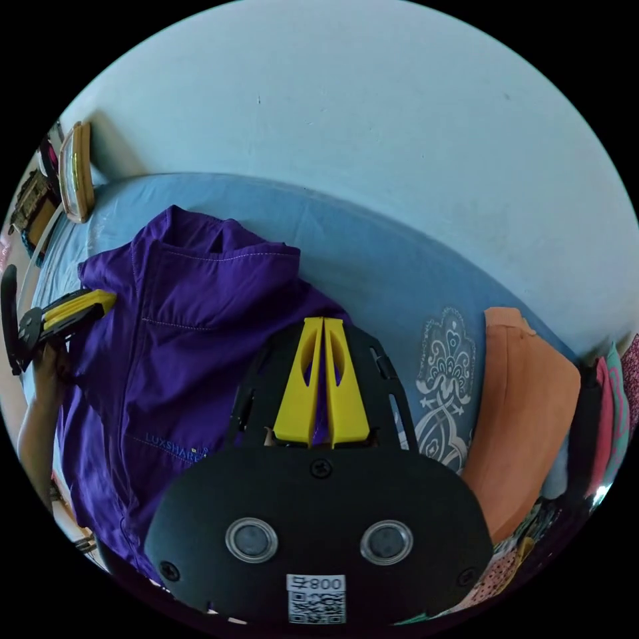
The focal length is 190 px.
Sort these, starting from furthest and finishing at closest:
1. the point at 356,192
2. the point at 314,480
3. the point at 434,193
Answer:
1. the point at 356,192
2. the point at 434,193
3. the point at 314,480

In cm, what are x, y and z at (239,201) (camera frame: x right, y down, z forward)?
(-13.8, -20.3, 25.4)

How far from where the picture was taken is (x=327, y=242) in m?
0.25

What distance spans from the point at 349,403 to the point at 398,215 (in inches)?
12.28

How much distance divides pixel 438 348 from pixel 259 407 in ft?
0.81

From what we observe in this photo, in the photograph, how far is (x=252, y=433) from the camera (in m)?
0.06

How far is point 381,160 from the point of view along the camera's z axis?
0.628 ft

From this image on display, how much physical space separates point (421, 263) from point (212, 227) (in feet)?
1.03

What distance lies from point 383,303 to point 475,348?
17.9 centimetres

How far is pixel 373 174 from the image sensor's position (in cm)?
21.5

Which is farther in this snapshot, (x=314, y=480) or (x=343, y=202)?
(x=343, y=202)

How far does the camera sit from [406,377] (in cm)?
21.3

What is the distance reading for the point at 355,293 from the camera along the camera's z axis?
0.23 m

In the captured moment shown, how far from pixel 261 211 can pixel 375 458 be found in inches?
12.42

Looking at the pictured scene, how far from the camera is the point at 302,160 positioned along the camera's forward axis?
225mm

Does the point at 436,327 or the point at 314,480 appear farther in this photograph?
the point at 436,327

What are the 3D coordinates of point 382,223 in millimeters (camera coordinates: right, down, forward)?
(98, -164, 272)

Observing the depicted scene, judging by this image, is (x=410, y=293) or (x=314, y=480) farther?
(x=410, y=293)

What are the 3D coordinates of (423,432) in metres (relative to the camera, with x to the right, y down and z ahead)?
(0.130, 0.140, 0.197)

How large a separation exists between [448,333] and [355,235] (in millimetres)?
199

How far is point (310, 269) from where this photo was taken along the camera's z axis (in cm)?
23.1

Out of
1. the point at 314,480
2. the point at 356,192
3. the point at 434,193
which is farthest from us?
the point at 356,192

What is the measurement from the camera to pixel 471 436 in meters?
0.20
